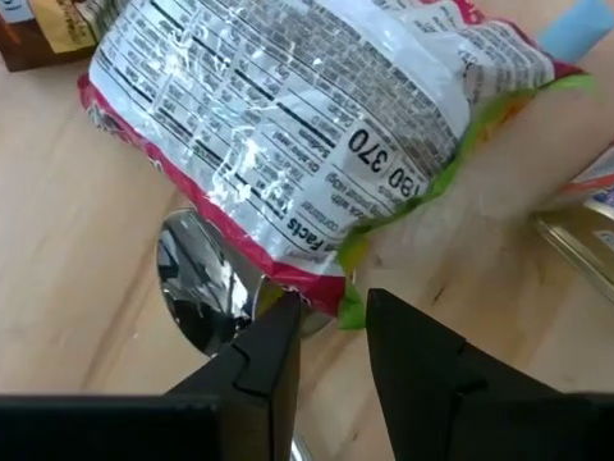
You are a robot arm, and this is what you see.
Image-frame vertical shift to point the fingers at the food packet @ [307, 108]: up
forward reach from the fingertips to the food packet @ [307, 108]: 0.6 cm
the food packet @ [307, 108] left-right offset relative to the gripper: 0.7 cm to the left
